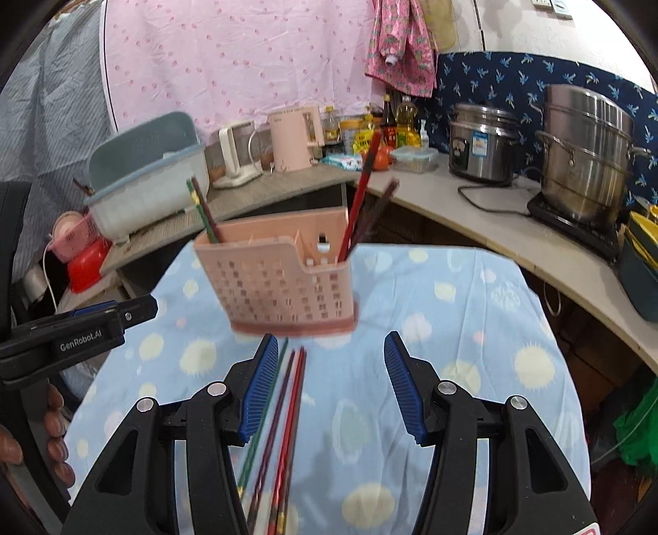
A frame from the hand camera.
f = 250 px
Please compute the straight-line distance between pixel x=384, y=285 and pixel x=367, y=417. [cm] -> 20.3 cm
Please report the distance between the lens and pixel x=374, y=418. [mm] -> 229 mm
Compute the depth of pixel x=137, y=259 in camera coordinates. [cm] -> 58.4 cm
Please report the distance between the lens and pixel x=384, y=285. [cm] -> 38.0 cm
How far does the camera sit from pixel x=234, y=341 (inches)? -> 13.2 in
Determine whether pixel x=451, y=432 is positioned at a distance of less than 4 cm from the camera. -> Nope
